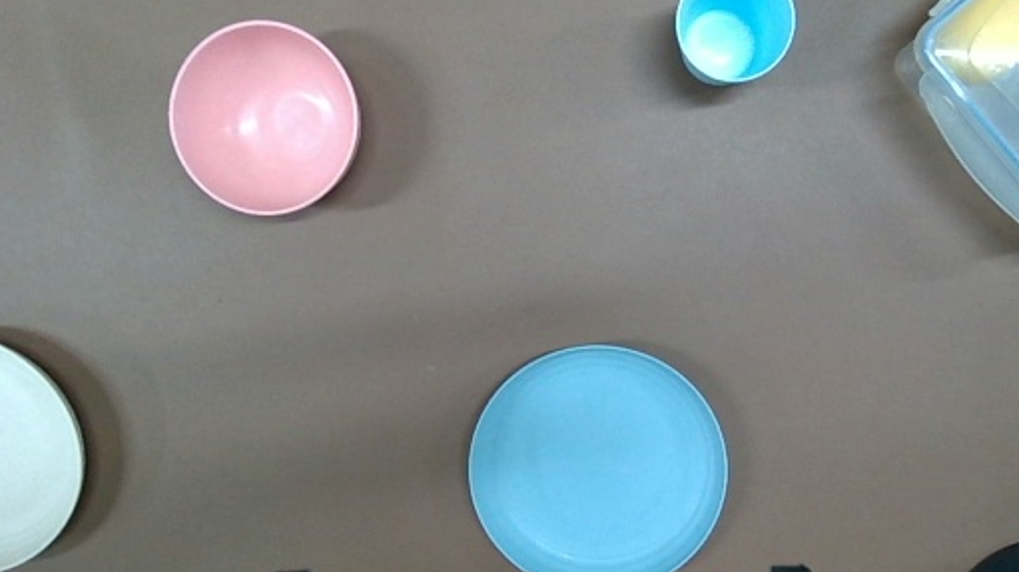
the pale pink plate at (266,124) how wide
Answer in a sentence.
The span of the pale pink plate at (266,124) from edge to edge is 5.2 inches.
